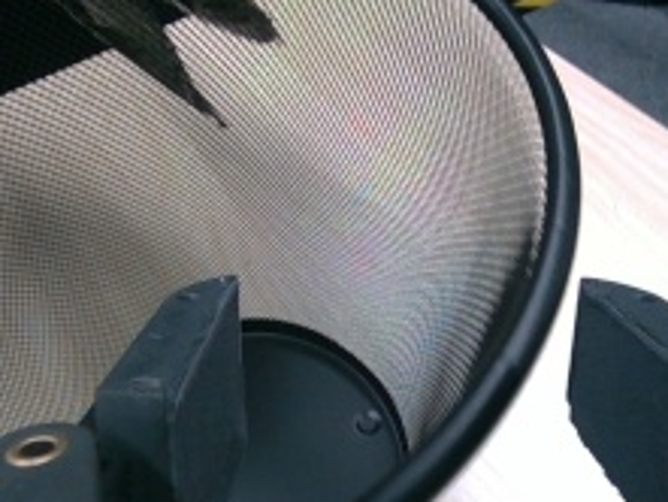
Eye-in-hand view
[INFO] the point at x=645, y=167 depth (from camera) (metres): 0.509
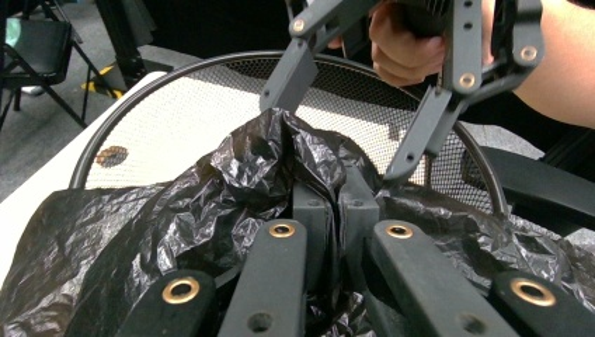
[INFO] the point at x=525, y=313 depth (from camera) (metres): 0.051
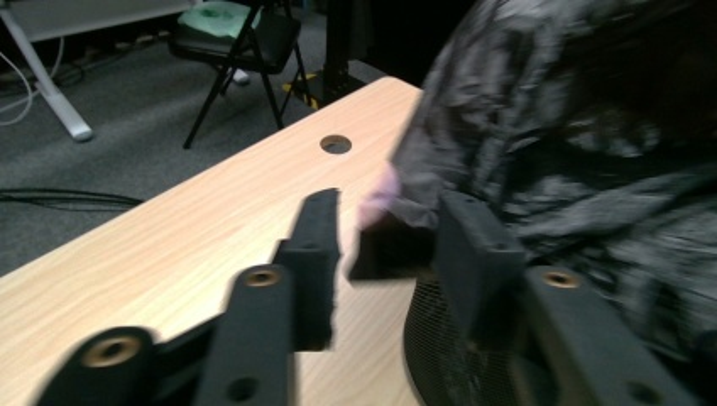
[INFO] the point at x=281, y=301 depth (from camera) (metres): 0.065
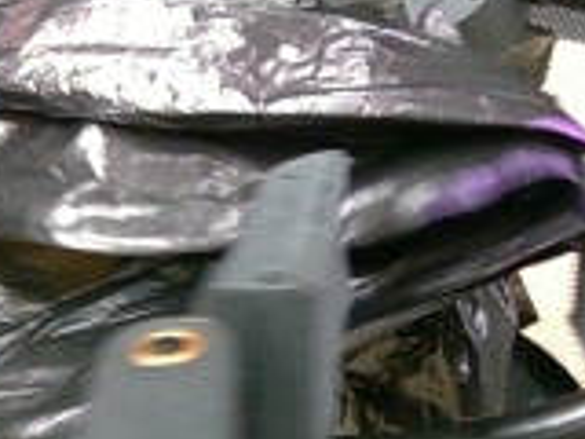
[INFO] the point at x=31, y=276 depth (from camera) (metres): 0.180
